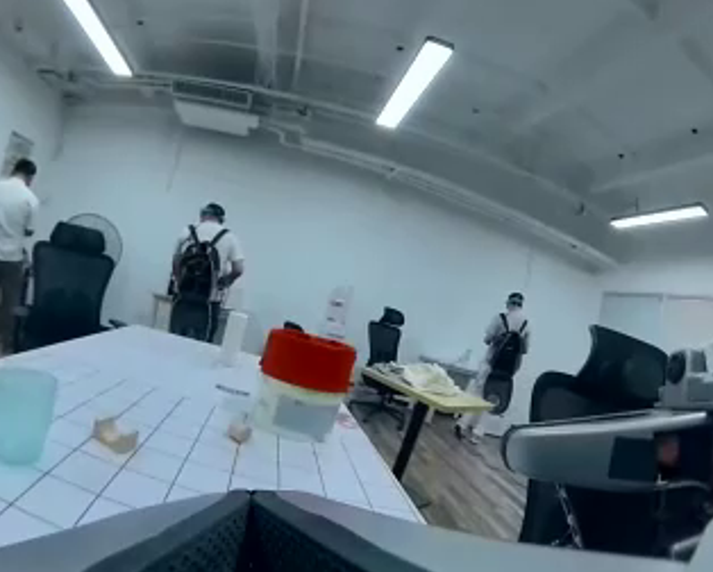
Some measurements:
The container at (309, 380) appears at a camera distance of 0.60 meters.
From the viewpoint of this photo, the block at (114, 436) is 0.34 meters away.
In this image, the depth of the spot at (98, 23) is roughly 1.87 meters.
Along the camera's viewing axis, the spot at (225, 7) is 2.59 meters out.
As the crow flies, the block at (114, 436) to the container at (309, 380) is 0.35 meters.
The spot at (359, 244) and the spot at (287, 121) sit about 1.69 meters from each other.
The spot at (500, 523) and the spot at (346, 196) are 3.72 meters apart.
